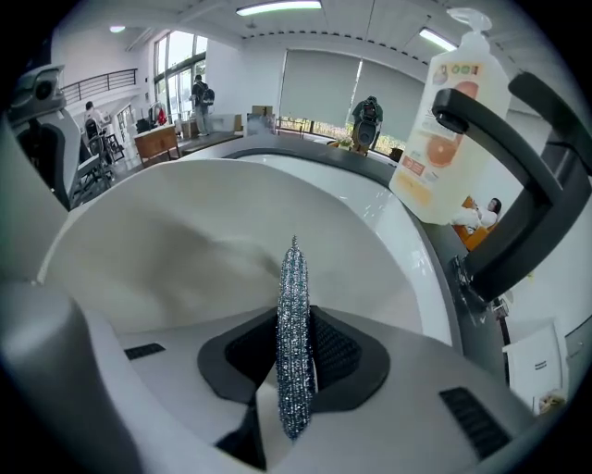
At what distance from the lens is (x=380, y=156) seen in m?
2.79

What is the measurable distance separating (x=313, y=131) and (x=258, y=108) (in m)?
1.38

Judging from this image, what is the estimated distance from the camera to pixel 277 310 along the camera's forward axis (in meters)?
0.09

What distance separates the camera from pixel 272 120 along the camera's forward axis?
8.660ft

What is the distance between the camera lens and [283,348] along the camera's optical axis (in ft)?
0.26

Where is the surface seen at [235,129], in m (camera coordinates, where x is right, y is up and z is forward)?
(-1.550, 2.725, 2.838)

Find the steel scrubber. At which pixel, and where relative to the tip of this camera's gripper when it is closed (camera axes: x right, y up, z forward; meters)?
(293,279), offset (0.005, 0.022, -0.006)

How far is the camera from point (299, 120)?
9.098 ft

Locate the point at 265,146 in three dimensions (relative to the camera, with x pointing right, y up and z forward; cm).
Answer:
(-6.8, 19.8, 27.0)

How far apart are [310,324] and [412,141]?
23.8 centimetres

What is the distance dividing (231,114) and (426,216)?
4.19 meters

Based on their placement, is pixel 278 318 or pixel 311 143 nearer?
pixel 278 318

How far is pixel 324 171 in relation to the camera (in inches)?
9.72

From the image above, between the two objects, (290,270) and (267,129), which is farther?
(267,129)

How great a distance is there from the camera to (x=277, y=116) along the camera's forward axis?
9.037 feet

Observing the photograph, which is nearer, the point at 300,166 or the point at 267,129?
the point at 300,166

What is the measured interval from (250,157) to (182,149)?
3.26 m

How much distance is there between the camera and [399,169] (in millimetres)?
164
